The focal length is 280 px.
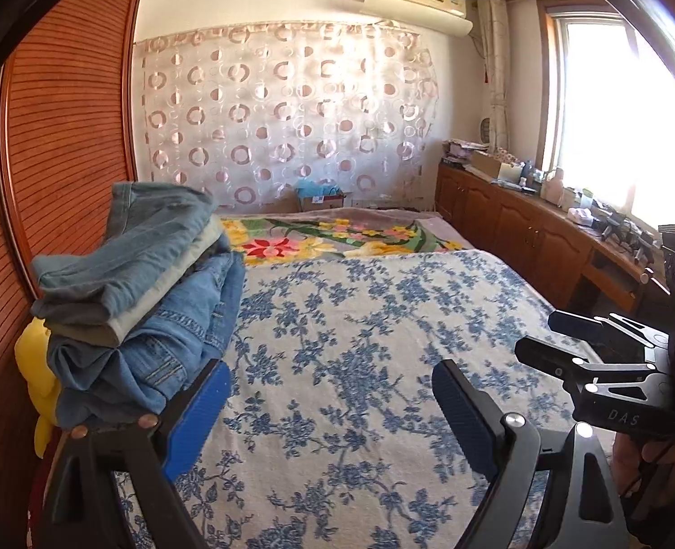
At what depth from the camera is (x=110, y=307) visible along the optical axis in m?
0.134

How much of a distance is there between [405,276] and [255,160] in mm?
1805

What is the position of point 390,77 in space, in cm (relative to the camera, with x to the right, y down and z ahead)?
(40.5, -150.2, 169.4)

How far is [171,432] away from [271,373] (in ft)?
0.727

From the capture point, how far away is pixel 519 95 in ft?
4.762

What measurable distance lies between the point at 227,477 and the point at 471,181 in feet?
6.969

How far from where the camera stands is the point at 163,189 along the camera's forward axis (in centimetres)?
28.8

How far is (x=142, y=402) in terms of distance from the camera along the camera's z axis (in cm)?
15.0

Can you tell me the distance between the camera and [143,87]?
132.2 cm

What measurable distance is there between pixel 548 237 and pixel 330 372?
1.494 m

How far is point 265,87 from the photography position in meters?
1.603

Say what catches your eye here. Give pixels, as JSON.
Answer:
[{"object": "bright window", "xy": [605, 100]}]

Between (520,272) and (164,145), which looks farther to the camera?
(164,145)

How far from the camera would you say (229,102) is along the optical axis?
159.4 cm

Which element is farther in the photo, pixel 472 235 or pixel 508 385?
pixel 472 235

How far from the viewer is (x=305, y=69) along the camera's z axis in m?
1.585

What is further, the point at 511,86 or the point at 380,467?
the point at 511,86

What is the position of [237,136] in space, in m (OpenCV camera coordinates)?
(-0.719, -1.009, 1.745)
